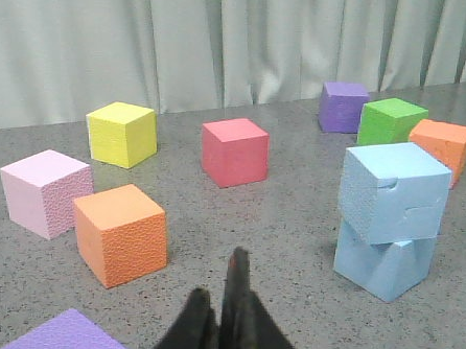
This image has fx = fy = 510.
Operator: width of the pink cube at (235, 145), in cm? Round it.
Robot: 8
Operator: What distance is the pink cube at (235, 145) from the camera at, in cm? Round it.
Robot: 59
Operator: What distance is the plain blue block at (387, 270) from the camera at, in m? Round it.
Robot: 0.43
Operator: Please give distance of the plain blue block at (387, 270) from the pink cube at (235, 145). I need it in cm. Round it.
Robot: 24
